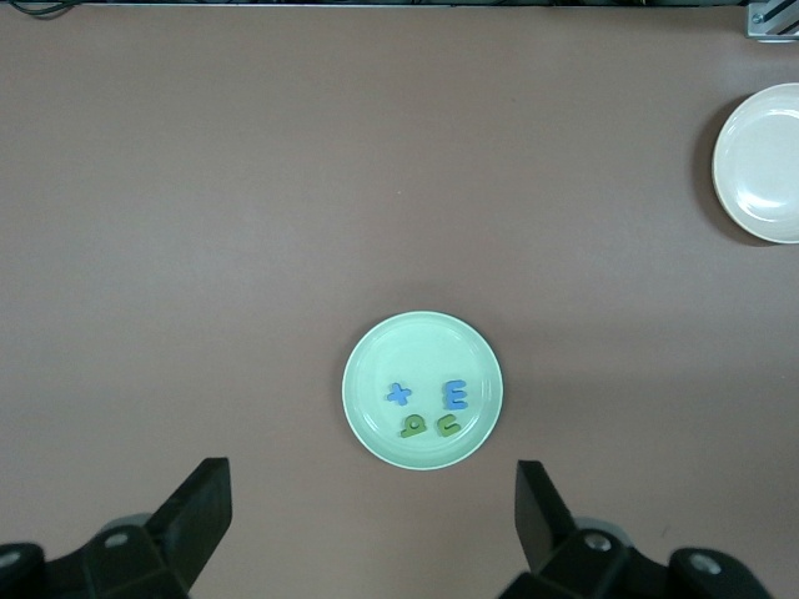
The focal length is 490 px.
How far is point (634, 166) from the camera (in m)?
0.624
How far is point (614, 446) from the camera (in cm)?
63.6
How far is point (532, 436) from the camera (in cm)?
63.3
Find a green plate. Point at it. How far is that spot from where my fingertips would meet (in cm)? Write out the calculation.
Where the fingertips would meet: at (373, 487), depth ≈ 16.4 cm
Green plate: at (422, 377), depth ≈ 62.4 cm
Ahead = object depth - fingertip depth = 62.4 - 16.4 = 46.0 cm
Right of the fingertips ≈ 3.5 cm
Down from the fingertips ≈ 3.1 cm
Straight-line distance = √(ahead² + right² + down²) = √(46.0² + 3.5² + 3.1²) = 46.2 cm
